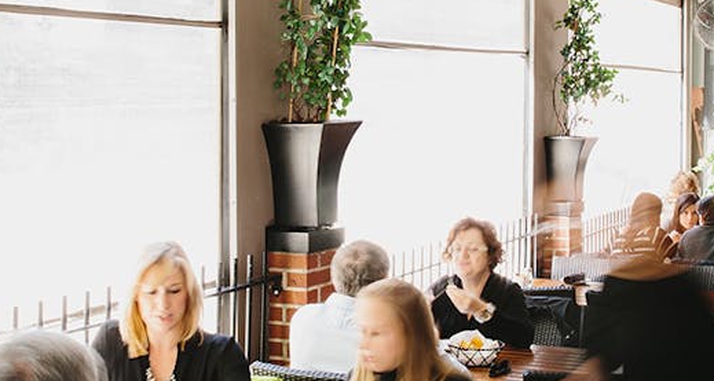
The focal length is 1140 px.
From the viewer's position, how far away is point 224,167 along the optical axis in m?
5.17

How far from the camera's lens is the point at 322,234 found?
5344 millimetres

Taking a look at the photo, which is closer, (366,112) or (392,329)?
(392,329)

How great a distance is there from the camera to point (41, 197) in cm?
440

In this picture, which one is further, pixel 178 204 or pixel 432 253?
pixel 432 253

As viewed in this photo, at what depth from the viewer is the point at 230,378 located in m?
3.59

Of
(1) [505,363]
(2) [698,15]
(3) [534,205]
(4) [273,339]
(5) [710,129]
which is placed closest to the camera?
(1) [505,363]

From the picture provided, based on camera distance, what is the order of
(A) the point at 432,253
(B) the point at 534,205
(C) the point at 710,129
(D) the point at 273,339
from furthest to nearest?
(C) the point at 710,129 → (B) the point at 534,205 → (A) the point at 432,253 → (D) the point at 273,339

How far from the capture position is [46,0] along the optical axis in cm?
435

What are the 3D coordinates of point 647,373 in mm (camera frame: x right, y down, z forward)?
(807, 511, 3139)

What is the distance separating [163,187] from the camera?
16.1 ft

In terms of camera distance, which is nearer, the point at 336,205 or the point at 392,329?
the point at 392,329

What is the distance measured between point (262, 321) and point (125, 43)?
144cm

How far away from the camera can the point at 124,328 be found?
362cm

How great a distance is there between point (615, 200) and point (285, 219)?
4971 mm

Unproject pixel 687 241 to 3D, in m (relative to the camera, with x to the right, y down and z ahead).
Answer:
(2.18, 0.34, 7.38)

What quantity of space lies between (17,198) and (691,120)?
342 inches

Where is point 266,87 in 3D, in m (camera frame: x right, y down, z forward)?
(-0.41, -0.47, 5.27)

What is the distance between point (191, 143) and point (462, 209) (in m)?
2.63

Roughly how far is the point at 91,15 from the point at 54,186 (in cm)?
67

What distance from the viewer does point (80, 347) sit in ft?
7.32

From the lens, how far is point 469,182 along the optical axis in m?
7.28

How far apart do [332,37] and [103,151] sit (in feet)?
3.78
